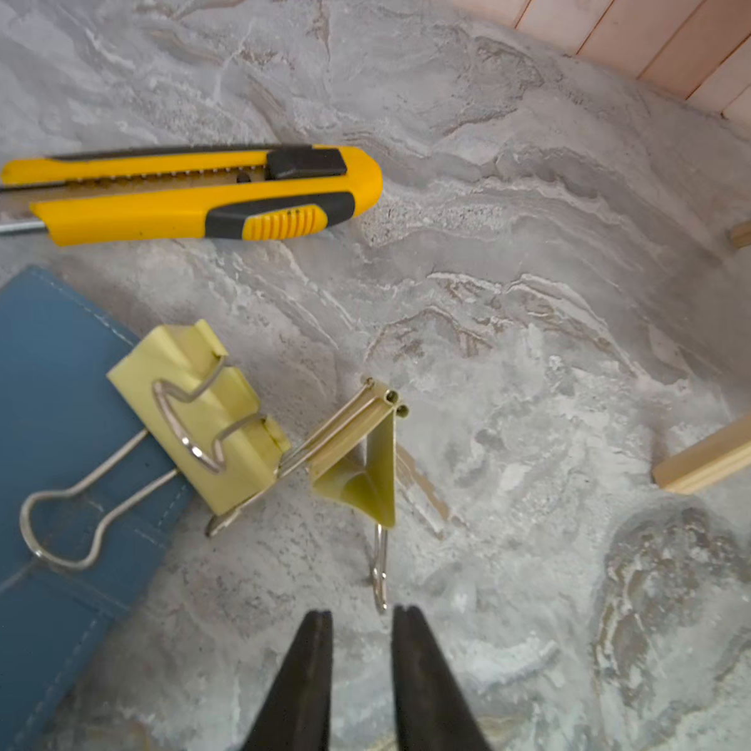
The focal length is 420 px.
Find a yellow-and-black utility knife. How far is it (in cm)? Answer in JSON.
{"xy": [199, 191], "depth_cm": 14.8}
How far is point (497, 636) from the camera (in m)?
0.16
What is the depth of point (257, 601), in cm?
13.2
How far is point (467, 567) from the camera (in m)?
0.16
